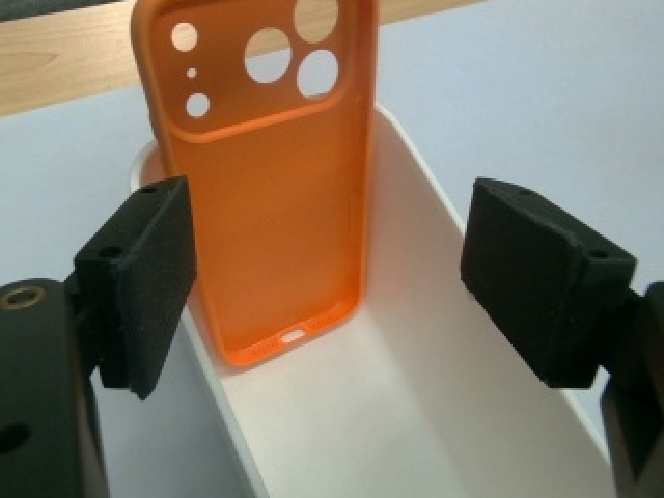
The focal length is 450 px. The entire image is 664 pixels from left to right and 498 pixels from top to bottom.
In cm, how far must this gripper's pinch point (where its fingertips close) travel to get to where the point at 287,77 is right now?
6.7

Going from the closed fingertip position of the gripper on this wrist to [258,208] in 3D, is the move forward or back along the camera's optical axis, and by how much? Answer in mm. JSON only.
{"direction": "forward", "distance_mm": 59}

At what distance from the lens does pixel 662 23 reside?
16.64 inches

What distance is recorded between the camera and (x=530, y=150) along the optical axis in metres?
0.315

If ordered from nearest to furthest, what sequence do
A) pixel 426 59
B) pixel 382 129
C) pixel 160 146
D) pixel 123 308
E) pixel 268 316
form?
pixel 123 308 → pixel 160 146 → pixel 382 129 → pixel 268 316 → pixel 426 59

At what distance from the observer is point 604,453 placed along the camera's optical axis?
130 millimetres

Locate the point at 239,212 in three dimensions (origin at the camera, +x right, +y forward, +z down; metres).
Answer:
(-0.034, 0.163, -0.013)

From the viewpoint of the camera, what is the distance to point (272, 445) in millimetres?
195

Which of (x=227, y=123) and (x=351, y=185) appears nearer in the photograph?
(x=227, y=123)

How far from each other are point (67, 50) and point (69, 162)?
0.353 ft

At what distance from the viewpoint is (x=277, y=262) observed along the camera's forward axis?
0.187 meters

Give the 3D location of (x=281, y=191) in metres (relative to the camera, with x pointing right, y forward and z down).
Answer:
(-0.019, 0.168, -0.021)

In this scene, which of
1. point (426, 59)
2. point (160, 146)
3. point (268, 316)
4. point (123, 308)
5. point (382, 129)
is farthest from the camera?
point (426, 59)

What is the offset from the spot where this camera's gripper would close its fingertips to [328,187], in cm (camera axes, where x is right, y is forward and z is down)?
(0.1, 7.0, -1.9)

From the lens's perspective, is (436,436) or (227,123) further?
(436,436)

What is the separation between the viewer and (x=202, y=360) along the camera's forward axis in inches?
4.51

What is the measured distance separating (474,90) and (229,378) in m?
0.259

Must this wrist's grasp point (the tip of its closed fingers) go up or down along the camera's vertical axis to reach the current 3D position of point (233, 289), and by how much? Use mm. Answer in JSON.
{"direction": "down", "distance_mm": 21}

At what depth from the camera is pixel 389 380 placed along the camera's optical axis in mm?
219

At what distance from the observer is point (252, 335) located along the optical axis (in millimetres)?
205

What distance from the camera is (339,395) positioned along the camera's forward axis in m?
0.211

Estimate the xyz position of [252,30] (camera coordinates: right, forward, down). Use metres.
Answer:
(-0.024, 0.133, -0.066)

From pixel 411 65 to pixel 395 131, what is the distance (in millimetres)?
184

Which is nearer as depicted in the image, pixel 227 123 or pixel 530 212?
pixel 530 212

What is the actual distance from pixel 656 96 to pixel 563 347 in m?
0.385

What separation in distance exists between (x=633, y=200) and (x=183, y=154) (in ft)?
1.007

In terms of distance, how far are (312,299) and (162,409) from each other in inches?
3.22
